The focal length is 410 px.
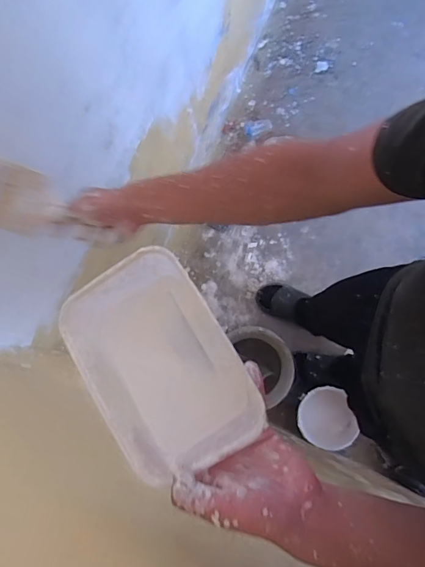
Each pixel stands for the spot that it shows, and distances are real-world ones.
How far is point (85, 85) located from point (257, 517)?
5.777ft

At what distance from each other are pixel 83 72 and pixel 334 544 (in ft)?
5.773

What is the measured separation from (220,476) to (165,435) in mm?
57

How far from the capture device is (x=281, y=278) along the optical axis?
1.416 metres

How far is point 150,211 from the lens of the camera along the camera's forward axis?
0.511m

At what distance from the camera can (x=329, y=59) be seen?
60.22 inches

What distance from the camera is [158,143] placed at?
1.195m

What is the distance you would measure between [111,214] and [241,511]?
1.209 ft

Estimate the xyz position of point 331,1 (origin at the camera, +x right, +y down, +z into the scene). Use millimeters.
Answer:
(449, -1066, 1566)

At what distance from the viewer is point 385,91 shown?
1487 millimetres

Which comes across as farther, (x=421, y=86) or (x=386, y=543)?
(x=421, y=86)

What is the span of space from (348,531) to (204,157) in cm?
133.6

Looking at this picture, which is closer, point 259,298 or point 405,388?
point 405,388

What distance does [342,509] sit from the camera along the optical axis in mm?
327

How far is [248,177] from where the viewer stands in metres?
0.444

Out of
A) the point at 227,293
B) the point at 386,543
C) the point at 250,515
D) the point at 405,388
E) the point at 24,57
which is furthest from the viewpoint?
the point at 24,57

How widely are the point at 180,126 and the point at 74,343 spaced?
950 mm

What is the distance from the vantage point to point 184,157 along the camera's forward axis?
4.092ft

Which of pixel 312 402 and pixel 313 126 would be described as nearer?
pixel 312 402

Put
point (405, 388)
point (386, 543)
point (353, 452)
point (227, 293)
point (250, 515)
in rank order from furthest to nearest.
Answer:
point (227, 293) → point (353, 452) → point (405, 388) → point (386, 543) → point (250, 515)

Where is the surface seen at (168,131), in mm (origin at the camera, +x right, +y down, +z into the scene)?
(-123, -428, 1164)

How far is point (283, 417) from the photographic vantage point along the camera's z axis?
133.3 centimetres

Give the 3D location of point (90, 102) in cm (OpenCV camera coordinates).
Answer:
(-51.0, -75.2, 172.5)
